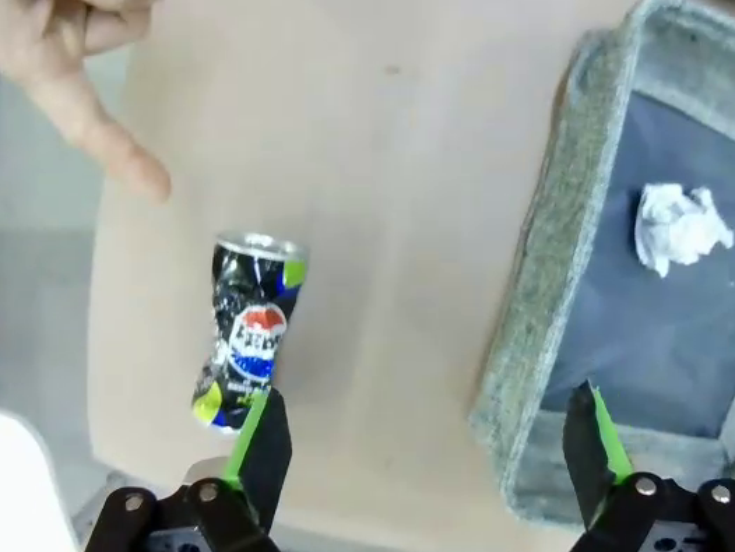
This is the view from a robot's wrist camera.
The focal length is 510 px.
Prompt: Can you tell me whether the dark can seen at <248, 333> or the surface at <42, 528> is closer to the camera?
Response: The closer one is the dark can seen at <248, 333>.

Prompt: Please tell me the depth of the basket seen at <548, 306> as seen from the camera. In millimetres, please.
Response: 227 millimetres from the camera.

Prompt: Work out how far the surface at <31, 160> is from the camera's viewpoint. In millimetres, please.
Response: Looks like 1240 millimetres.

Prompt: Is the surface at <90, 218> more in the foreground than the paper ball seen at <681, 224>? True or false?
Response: false

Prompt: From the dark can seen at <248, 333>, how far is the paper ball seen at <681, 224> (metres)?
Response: Estimated: 0.244 metres.

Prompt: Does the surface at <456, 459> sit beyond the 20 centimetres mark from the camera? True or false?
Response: true

